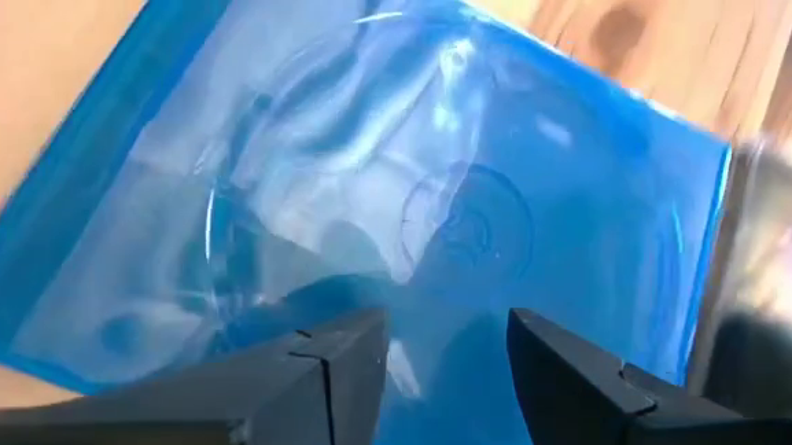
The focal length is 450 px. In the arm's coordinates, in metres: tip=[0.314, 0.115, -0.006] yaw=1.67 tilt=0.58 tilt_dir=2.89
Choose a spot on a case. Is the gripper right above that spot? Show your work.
Case: at (416, 206)
Spot straight below the gripper: (450, 325)
Gap right in the picture ≈ -0.009 m
Gap up in the picture ≈ 0.029 m
Picture right, in the arm's axes = (cos(yaw), sin(yaw)) = (cos(1.67), sin(1.67)) = (-0.099, 0.995)
Picture up, in the arm's axes = (-sin(yaw), cos(yaw)) = (-0.995, -0.099)
Move = gap right × picture right + gap up × picture up = -0.009 × (-0.099, 0.995) + 0.029 × (-0.995, -0.099) = (-0.028, -0.012) m
Target = tip + move = (0.314, 0.115) + (-0.028, -0.012) = (0.286, 0.103) m
Distance to move = √((-0.028)² + (-0.012)²) = 0.030 m
Lined up (within 0.02 m)? 0.030 ≥ 0.02, so no
